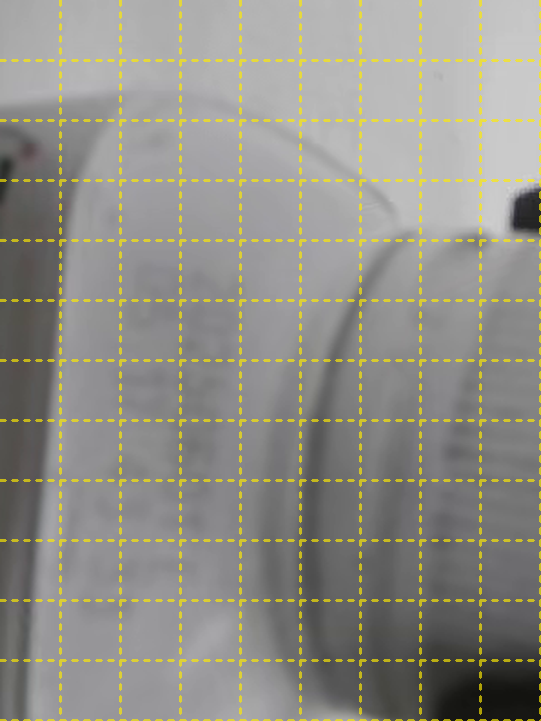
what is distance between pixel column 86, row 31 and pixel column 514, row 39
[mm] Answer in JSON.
{"answer_mm": 273}
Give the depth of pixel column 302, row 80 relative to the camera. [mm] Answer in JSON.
{"answer_mm": 251}
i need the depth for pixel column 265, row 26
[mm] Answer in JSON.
{"answer_mm": 233}
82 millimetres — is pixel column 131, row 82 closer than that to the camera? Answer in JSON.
{"answer": false}
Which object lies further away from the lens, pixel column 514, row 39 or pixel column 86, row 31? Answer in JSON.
{"answer": "pixel column 514, row 39"}
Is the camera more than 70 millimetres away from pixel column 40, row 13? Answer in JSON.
{"answer": true}
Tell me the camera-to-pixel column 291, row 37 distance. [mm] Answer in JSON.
{"answer_mm": 245}
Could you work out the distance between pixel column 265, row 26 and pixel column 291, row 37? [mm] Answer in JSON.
{"answer_mm": 14}
